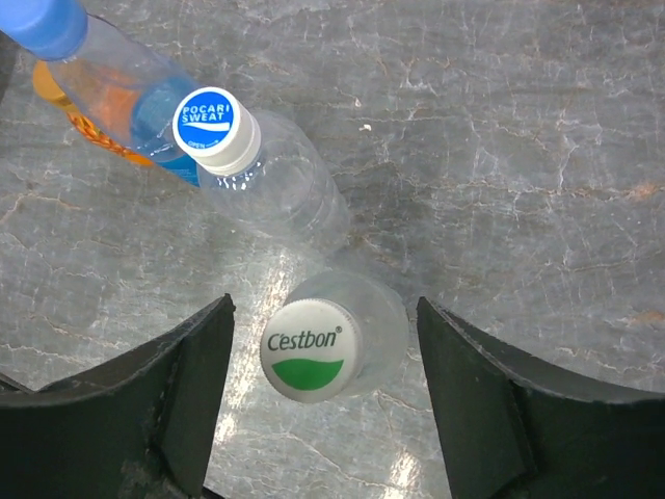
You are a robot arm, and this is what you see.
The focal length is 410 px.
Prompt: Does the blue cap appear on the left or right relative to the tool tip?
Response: left

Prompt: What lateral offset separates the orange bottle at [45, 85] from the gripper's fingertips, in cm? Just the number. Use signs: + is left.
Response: 20.5

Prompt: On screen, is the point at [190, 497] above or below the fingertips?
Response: Below.

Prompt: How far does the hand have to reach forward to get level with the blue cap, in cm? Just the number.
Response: 10.5

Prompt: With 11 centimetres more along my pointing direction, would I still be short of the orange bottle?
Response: Yep.

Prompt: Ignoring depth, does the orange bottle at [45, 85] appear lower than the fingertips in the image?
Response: Nope.

